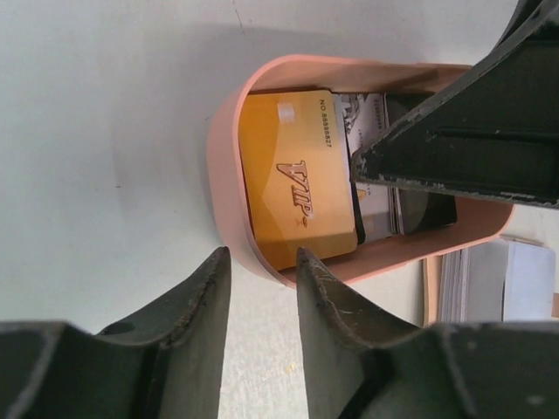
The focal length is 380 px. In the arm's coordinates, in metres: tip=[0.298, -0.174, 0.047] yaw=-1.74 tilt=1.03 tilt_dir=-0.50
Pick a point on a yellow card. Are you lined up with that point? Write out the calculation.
Yellow card: at (291, 140)
Where the gripper would land, going straight down: (262, 255)
Error right in the image ≈ 0.027 m
Error up in the image ≈ 0.055 m
Image right, in the arm's axes = (cos(yaw), sin(yaw)) = (cos(-1.74), sin(-1.74)) = (-0.168, -0.986)
Image up, in the arm's axes = (-sin(yaw), cos(yaw)) = (0.986, -0.168)
Move = error right × image right + error up × image up = 0.027 × (-0.168, -0.986) + 0.055 × (0.986, -0.168) = (0.050, -0.036) m
Target = tip + move = (0.298, -0.174) + (0.050, -0.036) = (0.348, -0.210) m
Distance to move = √(0.050² + (-0.036)²) = 0.062 m
Lined up (within 0.02 m)? 0.062 ≥ 0.02, so no
